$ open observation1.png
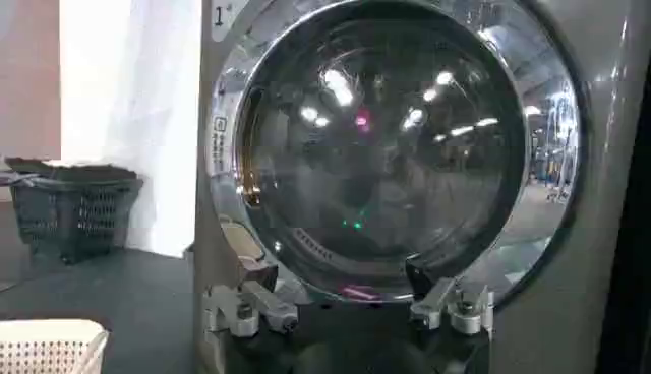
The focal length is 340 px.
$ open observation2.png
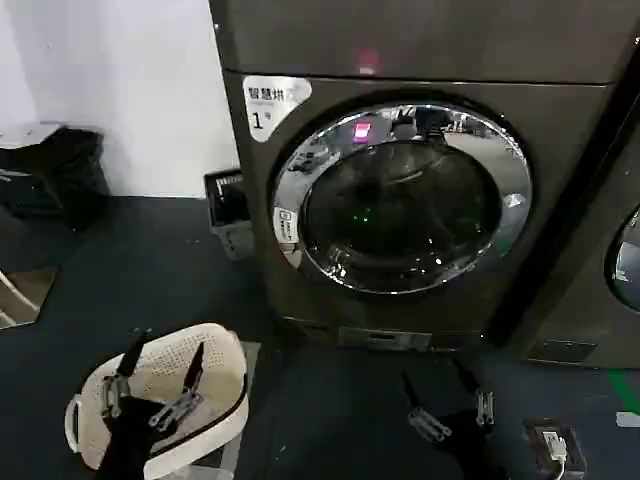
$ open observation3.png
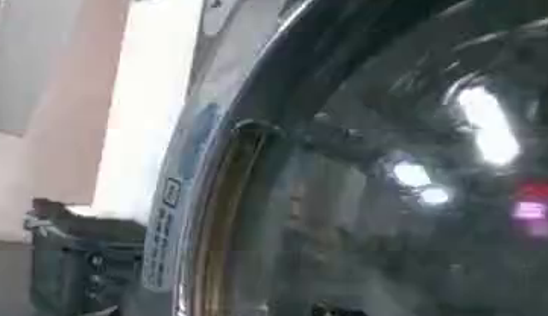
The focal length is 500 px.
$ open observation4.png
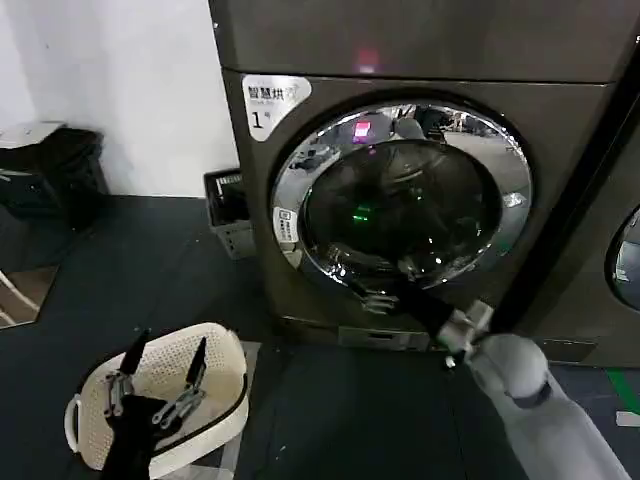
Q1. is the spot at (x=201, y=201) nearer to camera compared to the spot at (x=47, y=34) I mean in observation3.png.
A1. Yes

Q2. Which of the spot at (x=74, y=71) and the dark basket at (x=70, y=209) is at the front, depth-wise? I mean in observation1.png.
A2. The dark basket at (x=70, y=209)

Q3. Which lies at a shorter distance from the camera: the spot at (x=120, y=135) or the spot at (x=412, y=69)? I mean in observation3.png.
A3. The spot at (x=412, y=69)

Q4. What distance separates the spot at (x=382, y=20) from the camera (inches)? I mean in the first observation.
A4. 19.9 inches

